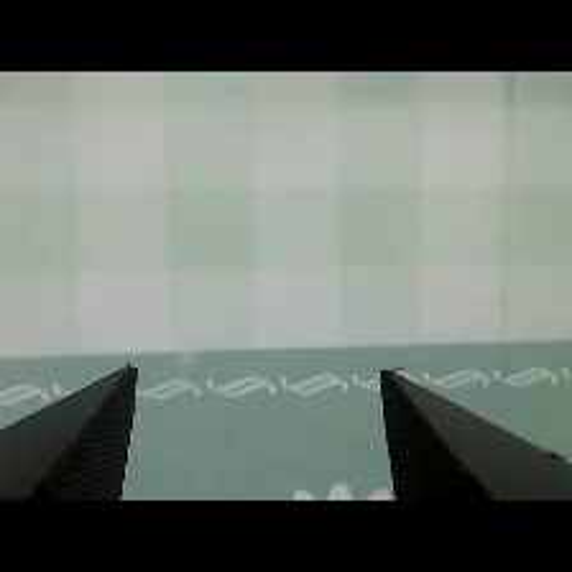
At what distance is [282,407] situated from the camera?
0.958 feet

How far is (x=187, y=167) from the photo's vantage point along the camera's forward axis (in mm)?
275

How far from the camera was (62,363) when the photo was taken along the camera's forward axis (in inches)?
11.11

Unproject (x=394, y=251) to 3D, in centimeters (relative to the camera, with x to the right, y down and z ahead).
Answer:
(5.9, -2.1, 28.6)

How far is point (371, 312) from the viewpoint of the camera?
0.947 ft

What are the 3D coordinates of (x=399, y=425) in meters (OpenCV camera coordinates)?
(0.023, 0.023, 0.108)

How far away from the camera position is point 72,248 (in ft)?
0.905

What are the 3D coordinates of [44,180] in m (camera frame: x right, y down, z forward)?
(-0.098, -0.051, 0.272)

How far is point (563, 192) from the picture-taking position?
288 mm

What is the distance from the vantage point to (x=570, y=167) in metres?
0.287

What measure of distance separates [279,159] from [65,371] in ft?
0.454

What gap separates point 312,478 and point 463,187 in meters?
0.156

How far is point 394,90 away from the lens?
0.278m

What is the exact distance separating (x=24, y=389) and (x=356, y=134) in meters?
0.192

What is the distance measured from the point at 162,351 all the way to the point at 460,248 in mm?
147

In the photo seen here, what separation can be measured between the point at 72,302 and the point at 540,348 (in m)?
0.222

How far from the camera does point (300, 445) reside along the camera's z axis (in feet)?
0.970

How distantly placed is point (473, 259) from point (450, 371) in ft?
0.180
